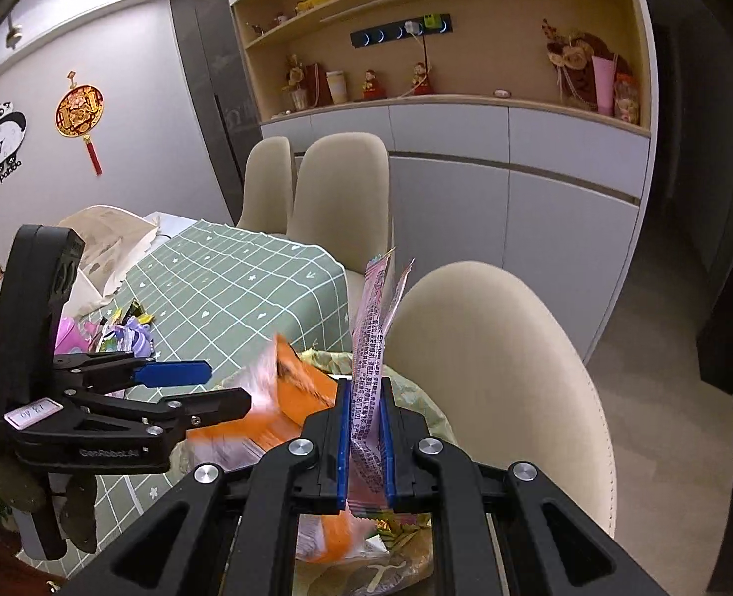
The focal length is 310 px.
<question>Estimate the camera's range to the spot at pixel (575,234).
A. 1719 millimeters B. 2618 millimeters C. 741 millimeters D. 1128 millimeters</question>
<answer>C</answer>
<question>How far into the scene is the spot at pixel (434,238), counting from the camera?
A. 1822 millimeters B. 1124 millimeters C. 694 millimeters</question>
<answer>B</answer>
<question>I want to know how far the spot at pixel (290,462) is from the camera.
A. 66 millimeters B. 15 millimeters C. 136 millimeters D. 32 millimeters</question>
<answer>A</answer>
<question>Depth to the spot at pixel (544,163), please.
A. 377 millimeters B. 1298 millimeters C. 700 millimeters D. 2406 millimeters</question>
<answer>C</answer>
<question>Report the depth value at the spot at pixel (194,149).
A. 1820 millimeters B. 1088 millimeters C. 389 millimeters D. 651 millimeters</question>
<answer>A</answer>
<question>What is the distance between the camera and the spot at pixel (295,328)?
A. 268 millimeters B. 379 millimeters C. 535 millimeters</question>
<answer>B</answer>
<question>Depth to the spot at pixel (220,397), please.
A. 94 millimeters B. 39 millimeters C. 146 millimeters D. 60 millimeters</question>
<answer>C</answer>
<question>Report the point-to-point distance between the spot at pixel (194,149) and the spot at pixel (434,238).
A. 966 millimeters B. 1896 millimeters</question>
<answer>B</answer>
